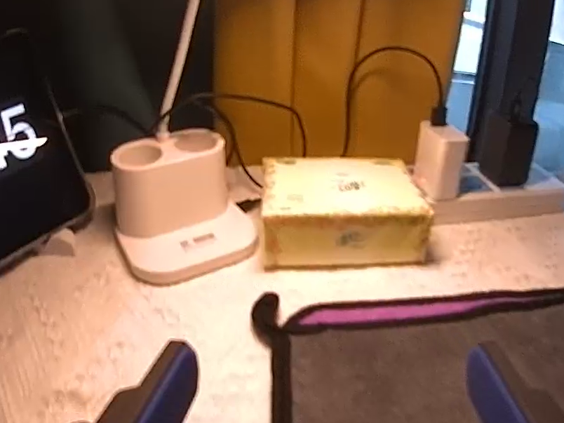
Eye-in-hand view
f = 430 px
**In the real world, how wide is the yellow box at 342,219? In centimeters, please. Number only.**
12.0

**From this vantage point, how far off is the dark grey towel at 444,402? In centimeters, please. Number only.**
21.1

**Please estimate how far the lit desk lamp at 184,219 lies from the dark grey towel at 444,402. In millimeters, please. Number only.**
227

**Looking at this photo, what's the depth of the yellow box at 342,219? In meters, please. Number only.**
0.291

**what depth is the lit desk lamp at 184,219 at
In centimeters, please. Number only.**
31.9

